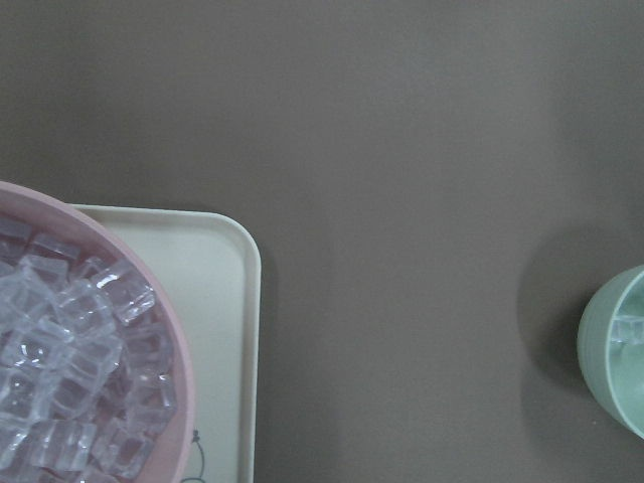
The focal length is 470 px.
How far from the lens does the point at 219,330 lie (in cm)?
31.0

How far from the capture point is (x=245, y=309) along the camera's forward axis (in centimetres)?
31.3

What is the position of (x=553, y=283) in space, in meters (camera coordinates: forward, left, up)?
(0.372, -0.184, -0.031)

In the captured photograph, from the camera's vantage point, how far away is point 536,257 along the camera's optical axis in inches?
14.53

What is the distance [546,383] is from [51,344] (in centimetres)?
34.6

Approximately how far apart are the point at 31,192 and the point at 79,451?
13.7 centimetres

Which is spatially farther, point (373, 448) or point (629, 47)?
point (629, 47)

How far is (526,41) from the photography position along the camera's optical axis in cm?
37.1

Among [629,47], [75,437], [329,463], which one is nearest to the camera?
[75,437]

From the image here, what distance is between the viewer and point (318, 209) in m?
0.329

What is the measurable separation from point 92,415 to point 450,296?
0.247 meters

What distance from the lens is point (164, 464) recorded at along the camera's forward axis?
0.756 ft

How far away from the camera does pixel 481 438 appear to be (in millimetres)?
355

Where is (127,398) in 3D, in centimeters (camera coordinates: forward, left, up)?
(24.8, 10.4, -8.2)

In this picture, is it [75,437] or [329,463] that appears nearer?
[75,437]

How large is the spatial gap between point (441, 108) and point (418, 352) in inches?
7.21

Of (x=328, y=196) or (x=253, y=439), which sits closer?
(x=253, y=439)

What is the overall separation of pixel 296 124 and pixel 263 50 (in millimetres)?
54

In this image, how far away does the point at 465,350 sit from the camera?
353 mm

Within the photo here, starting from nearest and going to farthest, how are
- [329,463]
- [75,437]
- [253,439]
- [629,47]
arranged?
[75,437]
[253,439]
[329,463]
[629,47]

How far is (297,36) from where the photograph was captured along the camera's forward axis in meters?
0.327

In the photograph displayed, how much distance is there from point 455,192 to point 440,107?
0.065 metres

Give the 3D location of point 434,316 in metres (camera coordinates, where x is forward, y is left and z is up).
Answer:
(0.348, -0.083, -0.054)
